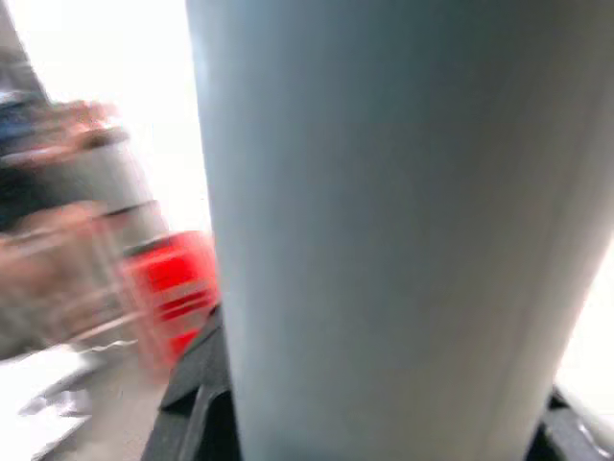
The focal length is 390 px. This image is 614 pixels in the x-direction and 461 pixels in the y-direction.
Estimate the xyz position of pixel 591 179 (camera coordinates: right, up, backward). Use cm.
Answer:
(3.0, 0.5, -4.0)

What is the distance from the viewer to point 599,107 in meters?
0.037

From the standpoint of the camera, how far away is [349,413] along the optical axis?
0.053 meters

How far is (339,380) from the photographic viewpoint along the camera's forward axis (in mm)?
50

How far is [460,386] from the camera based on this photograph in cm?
5.0

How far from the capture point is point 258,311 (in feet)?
0.166

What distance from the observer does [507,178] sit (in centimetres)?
3.8

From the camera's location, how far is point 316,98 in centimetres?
3.7

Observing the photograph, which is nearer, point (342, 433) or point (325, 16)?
point (325, 16)

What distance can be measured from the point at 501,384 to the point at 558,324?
11 mm

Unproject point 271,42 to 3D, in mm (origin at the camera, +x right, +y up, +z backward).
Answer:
(-3, 17, -37)

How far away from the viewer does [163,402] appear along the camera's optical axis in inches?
2.61

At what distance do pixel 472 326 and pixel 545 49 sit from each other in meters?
0.029

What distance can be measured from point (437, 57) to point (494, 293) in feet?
0.085

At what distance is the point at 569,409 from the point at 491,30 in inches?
2.47

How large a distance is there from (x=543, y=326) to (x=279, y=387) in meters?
0.035

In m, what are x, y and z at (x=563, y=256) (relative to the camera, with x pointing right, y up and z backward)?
(0.029, -0.003, -0.044)

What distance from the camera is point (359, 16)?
0.034m
